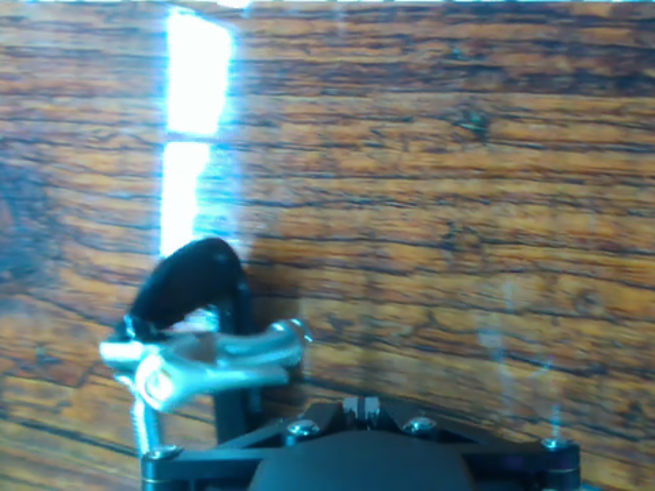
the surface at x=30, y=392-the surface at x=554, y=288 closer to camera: the surface at x=554, y=288
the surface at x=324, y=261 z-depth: 439 mm
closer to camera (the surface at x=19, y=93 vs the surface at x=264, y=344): the surface at x=264, y=344
